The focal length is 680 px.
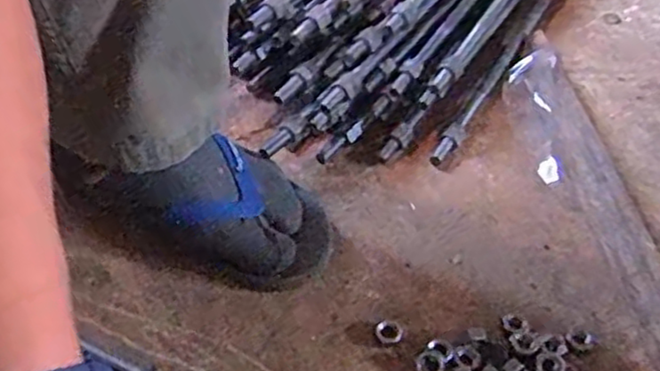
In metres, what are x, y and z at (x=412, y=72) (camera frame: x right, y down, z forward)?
(0.075, -0.103, 0.622)

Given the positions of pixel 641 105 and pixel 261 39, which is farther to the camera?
pixel 641 105

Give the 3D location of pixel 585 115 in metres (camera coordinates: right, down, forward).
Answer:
(0.239, -0.066, 0.636)

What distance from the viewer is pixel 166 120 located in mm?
459

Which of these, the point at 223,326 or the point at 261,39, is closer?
the point at 223,326

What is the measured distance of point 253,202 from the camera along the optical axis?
1.707ft

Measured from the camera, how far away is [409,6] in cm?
62.7

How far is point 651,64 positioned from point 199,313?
21.07 inches

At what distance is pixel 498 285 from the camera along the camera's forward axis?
0.528 m

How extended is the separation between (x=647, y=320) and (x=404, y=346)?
0.184 metres

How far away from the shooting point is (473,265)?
541mm

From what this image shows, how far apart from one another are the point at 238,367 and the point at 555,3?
0.562 metres

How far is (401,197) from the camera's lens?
23.16 inches

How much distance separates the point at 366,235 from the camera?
560 mm

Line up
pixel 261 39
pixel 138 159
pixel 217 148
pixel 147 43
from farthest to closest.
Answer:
pixel 261 39
pixel 217 148
pixel 138 159
pixel 147 43

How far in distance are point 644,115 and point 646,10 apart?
182 mm

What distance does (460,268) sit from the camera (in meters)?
0.540

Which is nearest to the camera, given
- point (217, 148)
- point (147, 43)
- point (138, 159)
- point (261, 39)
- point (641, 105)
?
point (147, 43)

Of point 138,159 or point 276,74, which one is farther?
point 276,74

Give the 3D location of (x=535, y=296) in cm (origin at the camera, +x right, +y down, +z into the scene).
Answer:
(15.8, 8.6, 52.1)

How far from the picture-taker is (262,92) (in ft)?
2.178

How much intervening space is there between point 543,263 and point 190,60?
0.320 metres

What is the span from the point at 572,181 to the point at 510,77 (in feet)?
0.433
